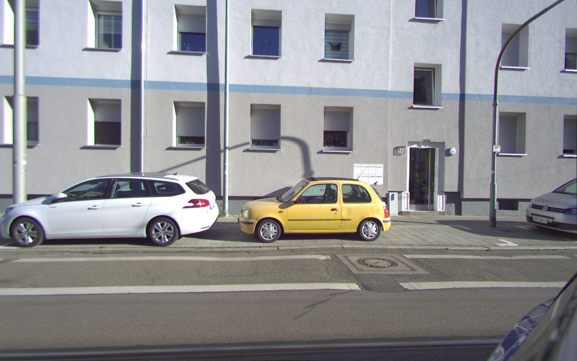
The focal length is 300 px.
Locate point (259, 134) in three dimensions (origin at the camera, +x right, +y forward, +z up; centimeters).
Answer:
(-87, 1043, 144)

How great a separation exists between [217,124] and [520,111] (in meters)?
11.1

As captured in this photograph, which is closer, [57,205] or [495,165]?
[57,205]

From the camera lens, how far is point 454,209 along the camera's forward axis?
35.4 ft

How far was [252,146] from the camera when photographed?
1045cm

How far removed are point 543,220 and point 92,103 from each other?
13981 mm

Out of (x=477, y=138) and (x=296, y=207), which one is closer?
(x=296, y=207)

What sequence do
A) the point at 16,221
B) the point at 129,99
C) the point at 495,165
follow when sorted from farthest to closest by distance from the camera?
the point at 129,99, the point at 495,165, the point at 16,221

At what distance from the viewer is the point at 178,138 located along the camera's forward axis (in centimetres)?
1027

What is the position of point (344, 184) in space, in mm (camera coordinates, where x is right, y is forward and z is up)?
(1411, 6986, -160)

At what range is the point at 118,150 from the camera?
31.9 ft

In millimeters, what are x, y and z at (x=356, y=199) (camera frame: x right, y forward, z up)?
(1793, 7429, -542)

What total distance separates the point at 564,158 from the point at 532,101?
2.35 meters

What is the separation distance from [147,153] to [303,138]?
5.21m

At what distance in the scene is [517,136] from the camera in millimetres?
11134

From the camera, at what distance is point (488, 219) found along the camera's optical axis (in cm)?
972

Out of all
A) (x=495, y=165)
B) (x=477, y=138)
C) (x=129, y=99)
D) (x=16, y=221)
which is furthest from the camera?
(x=477, y=138)

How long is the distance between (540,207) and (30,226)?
12342mm

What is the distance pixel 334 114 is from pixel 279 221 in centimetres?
533

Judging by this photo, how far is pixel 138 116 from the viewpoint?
9.75 metres

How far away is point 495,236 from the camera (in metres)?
7.48

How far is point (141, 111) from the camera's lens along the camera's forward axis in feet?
31.4
